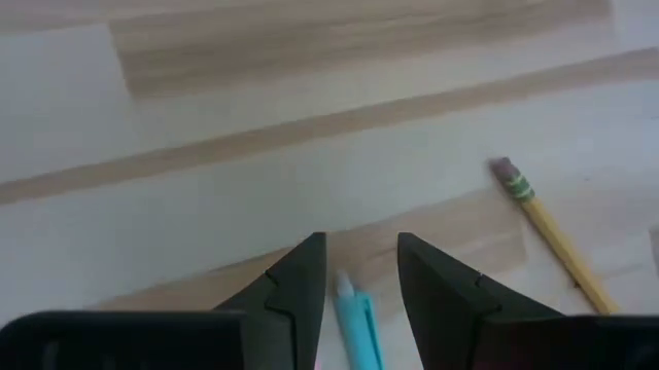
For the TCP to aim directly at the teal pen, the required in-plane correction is 2 mm left and 32 mm down.
